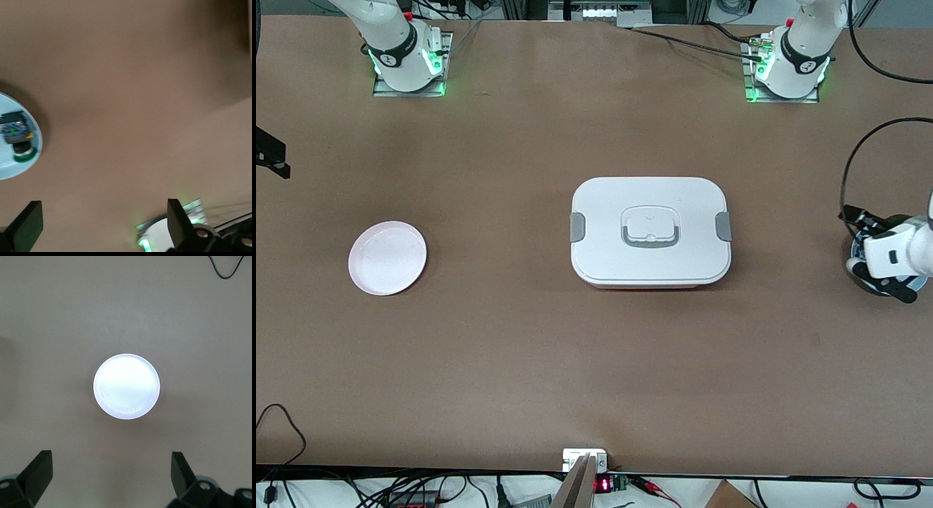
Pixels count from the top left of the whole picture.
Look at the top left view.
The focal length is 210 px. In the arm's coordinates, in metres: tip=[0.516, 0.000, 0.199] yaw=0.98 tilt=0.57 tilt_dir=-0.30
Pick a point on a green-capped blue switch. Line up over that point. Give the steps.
Green-capped blue switch: at (17, 134)
Spot straight below the gripper: (87, 87)
Gap right in the picture ≈ -0.114 m
Gap up in the picture ≈ -0.050 m
Picture right, in the arm's axes = (cos(yaw), sin(yaw)) = (cos(0.98), sin(0.98)) = (0.557, 0.830)
Picture up, in the arm's axes = (-sin(yaw), cos(yaw)) = (-0.830, 0.557)
Move = gap right × picture right + gap up × picture up = -0.114 × (0.557, 0.830) + (-0.050) × (-0.830, 0.557) = (-0.022, -0.122) m
New position = tip + move = (0.516, 0.000) + (-0.022, -0.122) = (0.494, -0.122) m
Distance to move = √((-0.022)² + (-0.122)²) = 0.124 m
Lined up before the move (within 0.02 m)? 0.124 ≥ 0.02, so no
